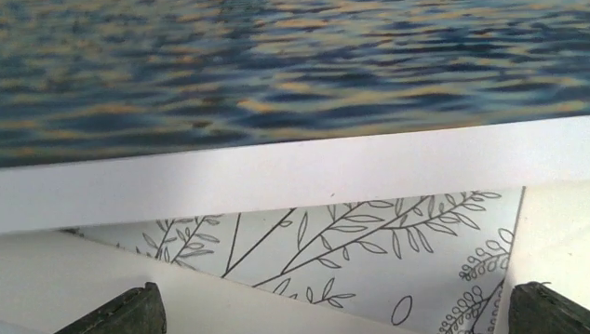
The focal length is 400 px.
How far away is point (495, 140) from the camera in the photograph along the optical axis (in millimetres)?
100

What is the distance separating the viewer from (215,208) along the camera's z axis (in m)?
0.105

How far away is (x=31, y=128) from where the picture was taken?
11.2 centimetres

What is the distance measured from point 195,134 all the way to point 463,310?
0.081 meters

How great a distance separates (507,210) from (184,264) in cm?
8.3

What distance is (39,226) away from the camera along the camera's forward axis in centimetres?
10.9

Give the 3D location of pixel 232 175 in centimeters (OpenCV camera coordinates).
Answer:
(-1.6, 0.2, 10.5)

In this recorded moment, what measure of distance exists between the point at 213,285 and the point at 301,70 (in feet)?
0.196

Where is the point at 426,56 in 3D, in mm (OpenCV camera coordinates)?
(35, -29, 104)

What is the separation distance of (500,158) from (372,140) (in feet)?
0.109

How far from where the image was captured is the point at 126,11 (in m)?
0.113

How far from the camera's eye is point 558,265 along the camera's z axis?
0.095m

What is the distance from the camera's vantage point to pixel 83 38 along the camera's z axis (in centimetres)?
11.4

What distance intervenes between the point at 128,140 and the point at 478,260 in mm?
95

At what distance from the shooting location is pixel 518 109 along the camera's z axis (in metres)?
0.100

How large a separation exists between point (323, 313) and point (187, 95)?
6.6 centimetres

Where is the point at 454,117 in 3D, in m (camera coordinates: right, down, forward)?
(0.042, -0.013, 0.102)

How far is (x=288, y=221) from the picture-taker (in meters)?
0.103
